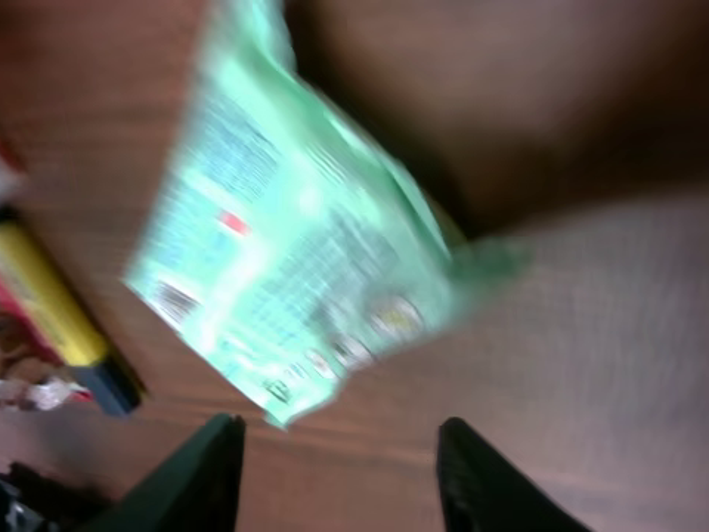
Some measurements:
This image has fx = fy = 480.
How far must I translate sideways so my jaws align with the teal packet (centimetres)?
left 0.9cm
Is the gripper going to be short of the teal packet even after moving 1.7cm in the direction it points? Answer yes or no.
yes
Is it an upward or downward move in the gripper's image to point at the teal packet?
up
